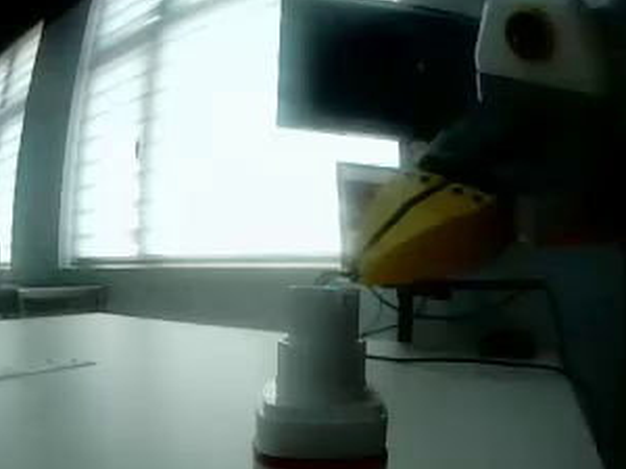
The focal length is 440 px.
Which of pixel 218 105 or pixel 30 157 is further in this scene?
pixel 30 157

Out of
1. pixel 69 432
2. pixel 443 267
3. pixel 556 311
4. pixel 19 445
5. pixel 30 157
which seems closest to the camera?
pixel 443 267

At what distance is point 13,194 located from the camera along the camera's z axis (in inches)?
94.17

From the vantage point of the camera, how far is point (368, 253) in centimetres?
15.3

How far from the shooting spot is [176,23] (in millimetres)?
1906

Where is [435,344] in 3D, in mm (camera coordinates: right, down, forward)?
(237, 207, 814)

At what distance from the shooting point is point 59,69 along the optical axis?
233.3 cm

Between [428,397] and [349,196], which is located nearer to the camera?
[428,397]

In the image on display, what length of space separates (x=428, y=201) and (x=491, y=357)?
0.58m

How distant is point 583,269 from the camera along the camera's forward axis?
37.38 inches

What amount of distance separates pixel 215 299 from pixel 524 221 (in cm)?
145.1

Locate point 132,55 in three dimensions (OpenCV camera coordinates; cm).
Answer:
(-90.0, -96.2, 203.3)

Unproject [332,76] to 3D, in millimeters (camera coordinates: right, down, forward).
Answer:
(46, -356, 950)

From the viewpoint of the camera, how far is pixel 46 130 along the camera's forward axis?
2.28 m

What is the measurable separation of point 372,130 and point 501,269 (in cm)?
47.5

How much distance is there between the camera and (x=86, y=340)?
69.4 cm

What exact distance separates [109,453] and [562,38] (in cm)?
34.7

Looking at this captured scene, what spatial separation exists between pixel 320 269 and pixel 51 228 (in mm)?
1608

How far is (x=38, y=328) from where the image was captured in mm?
814

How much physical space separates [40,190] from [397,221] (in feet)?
8.52

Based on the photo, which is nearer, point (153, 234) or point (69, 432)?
point (69, 432)

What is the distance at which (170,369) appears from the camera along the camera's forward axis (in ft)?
1.70

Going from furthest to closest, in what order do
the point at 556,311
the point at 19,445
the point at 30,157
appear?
the point at 30,157, the point at 556,311, the point at 19,445
